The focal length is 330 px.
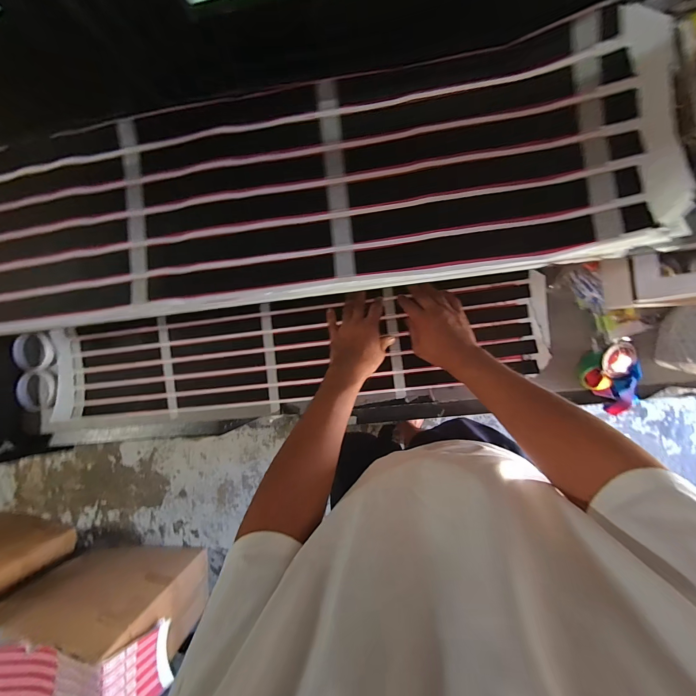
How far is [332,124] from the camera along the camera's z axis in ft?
1.097

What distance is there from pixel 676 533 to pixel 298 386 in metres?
0.548

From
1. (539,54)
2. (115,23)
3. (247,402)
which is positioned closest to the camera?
(115,23)

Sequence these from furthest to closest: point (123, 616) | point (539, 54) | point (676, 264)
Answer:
point (123, 616) → point (676, 264) → point (539, 54)

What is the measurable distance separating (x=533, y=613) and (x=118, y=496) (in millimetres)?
1935

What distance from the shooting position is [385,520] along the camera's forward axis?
33.7 cm

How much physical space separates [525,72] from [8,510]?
2637 mm

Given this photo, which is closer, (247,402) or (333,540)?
(333,540)

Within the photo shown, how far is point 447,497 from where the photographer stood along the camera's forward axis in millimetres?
350

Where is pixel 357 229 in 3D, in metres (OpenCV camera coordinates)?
(0.013, -0.161, 0.449)

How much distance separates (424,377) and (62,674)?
59.59 inches

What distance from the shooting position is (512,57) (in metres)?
0.314

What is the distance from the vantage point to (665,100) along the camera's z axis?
288 millimetres

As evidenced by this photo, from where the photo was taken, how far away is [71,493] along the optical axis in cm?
168.9

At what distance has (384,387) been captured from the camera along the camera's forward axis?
2.058ft

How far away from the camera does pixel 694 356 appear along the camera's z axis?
0.482 meters

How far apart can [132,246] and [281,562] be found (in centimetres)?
35.8

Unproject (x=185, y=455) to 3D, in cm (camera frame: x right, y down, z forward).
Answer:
(-75.9, 50.3, 154.9)

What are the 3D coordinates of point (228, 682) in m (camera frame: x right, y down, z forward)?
(-0.079, 0.221, 0.220)

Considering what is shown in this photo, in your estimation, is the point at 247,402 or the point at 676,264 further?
the point at 247,402

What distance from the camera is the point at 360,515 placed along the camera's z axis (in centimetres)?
34.8

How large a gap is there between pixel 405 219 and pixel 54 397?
0.834m
